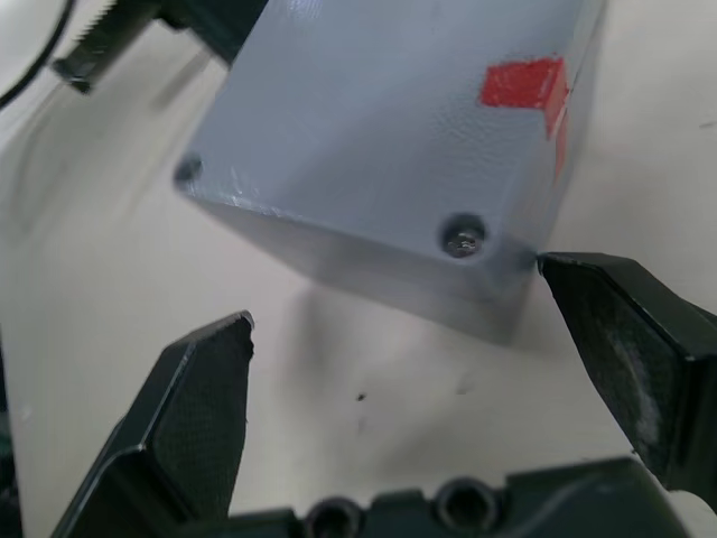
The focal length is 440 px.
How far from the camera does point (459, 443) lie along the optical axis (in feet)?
0.33

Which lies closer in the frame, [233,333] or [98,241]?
[233,333]

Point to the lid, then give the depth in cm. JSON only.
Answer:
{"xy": [370, 112], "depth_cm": 8.4}

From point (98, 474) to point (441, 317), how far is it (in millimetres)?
79

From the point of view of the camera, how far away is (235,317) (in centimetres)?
10.0

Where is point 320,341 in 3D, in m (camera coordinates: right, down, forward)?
(-0.011, 0.021, 0.122)

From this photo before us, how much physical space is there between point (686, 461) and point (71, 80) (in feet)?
0.60

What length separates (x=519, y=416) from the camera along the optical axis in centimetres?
9.7

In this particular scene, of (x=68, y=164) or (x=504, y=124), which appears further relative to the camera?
(x=68, y=164)

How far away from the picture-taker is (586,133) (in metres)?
0.11

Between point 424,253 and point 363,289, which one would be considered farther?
point 363,289

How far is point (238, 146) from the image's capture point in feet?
0.30

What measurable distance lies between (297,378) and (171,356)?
0.152ft

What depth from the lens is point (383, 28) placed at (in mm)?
92

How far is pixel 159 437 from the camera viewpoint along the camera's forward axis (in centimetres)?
6.4

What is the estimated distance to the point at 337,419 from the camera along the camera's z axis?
0.367ft

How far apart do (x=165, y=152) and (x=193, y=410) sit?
0.13m

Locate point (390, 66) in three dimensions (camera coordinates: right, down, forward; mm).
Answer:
(6, -40, 87)
